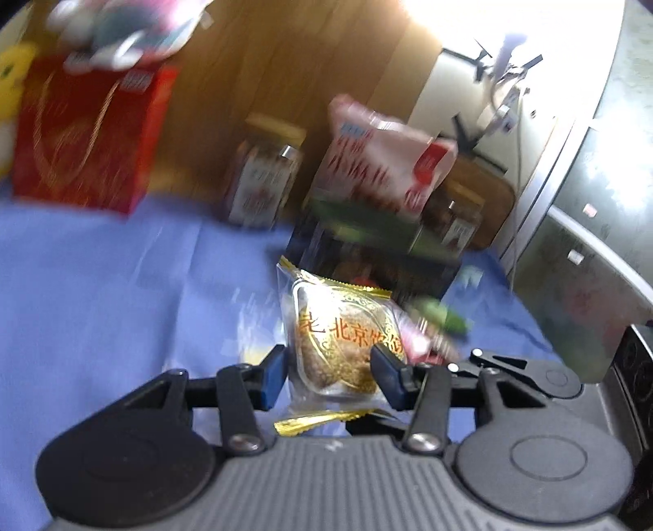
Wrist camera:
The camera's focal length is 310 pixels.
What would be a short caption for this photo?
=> Gripper holding a wrapped pastry
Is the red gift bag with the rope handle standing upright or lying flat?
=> The red gift bag is standing upright.
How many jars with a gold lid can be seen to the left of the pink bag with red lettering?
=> There is one jar with a gold lid there.
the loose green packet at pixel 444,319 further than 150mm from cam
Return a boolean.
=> True
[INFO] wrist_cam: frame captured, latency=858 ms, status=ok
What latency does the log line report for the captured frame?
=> The log line reports a latency of 858 ms.
